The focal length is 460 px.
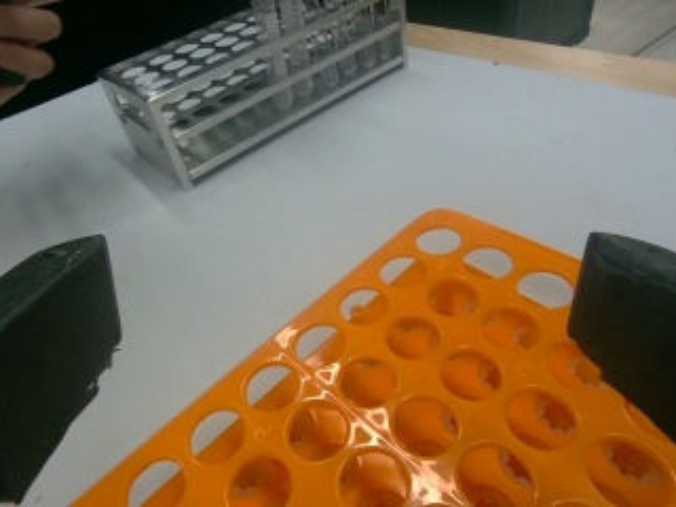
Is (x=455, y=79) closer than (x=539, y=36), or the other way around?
(x=455, y=79)

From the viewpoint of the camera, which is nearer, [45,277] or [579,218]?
[45,277]

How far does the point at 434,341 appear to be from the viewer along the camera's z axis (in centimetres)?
15.7

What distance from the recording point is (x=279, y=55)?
351 millimetres

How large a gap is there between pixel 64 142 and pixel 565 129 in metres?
0.438

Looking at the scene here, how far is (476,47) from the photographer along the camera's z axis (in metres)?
0.493

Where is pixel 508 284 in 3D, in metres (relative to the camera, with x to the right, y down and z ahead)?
(0.060, 0.011, 0.168)

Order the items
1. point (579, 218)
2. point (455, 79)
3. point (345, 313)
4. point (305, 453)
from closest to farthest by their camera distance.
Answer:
point (305, 453) → point (345, 313) → point (579, 218) → point (455, 79)

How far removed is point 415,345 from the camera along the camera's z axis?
0.521 ft

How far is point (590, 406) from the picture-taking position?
131 mm

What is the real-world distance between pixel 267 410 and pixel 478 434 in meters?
0.065

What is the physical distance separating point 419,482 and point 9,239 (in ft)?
1.119

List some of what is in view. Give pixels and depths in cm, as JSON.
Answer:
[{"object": "metal rack", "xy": [254, 85], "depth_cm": 34.5}, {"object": "orange rack", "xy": [412, 389], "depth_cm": 14.2}]

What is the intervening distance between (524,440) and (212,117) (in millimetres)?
281

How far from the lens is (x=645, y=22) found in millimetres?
2102

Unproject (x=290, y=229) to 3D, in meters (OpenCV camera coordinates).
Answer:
(-0.030, -0.015, 0.286)

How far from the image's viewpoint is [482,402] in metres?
0.136

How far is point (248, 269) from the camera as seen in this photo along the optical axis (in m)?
0.265
